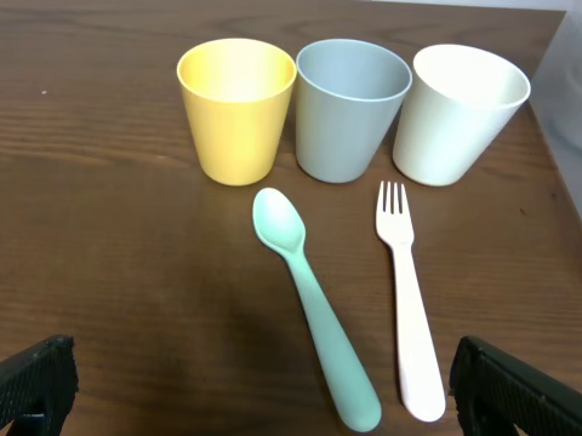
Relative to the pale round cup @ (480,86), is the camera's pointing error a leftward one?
yes
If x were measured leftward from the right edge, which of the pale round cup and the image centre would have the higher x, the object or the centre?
the centre
